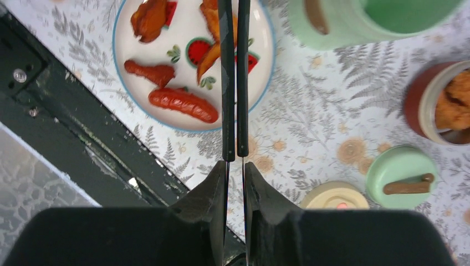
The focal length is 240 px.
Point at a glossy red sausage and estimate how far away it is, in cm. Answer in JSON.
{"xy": [173, 99], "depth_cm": 30.5}
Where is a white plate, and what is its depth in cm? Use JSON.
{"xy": [187, 29], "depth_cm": 30.8}
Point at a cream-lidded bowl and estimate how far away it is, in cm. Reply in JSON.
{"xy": [431, 81], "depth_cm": 31.6}
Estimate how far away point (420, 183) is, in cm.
36.1
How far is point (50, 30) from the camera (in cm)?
30.4
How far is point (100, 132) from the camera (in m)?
0.34
